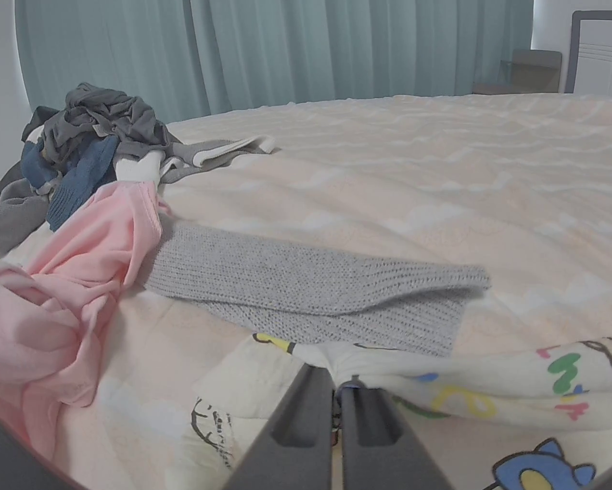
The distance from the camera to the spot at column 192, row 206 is 0.257 m.
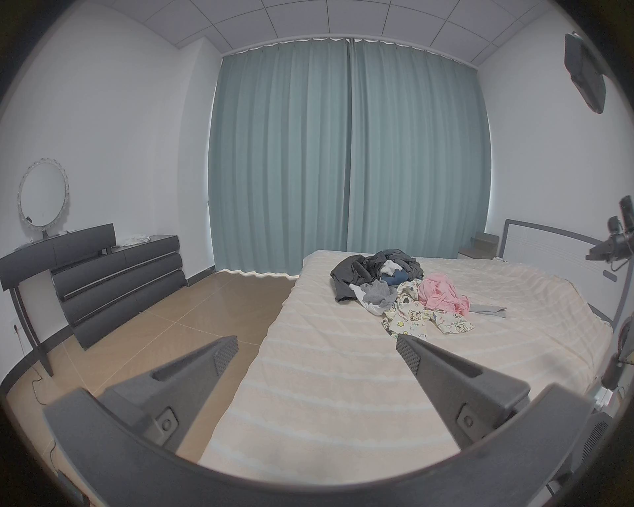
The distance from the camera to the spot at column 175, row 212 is 1.357 m.
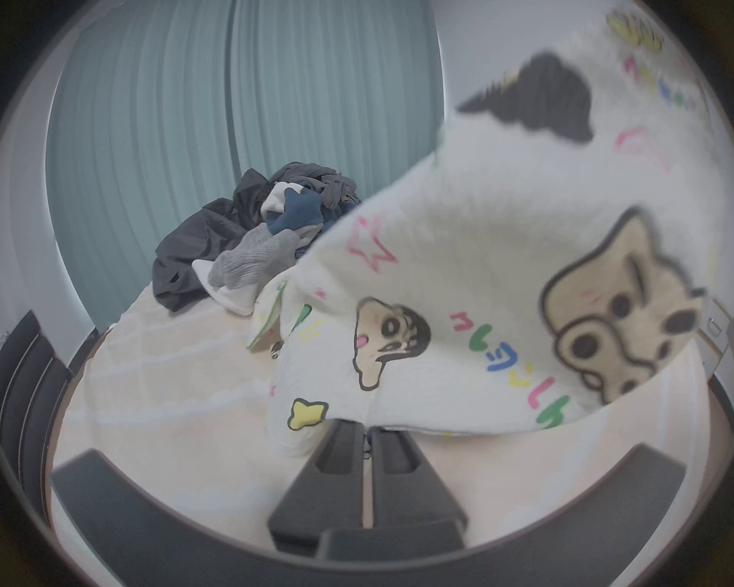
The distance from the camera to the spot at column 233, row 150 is 0.856 m.
